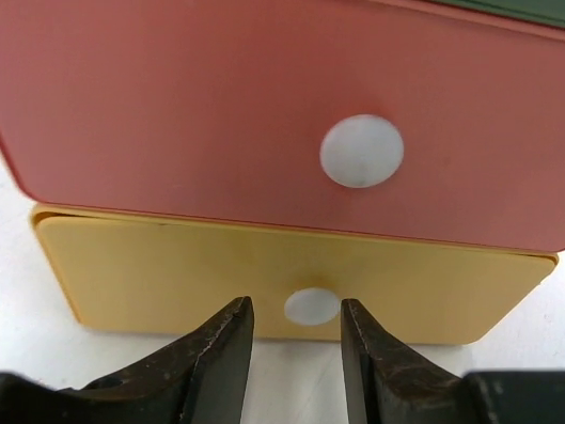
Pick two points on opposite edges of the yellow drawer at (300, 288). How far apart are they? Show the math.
Actual size ≈ 18.0 cm
Edges: (52, 265), (509, 309)
Apparent size = √((509 − 52)² + (309 − 265)²) = 459 px
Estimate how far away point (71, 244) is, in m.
0.133
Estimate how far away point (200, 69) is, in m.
0.089
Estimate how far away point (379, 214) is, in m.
0.130
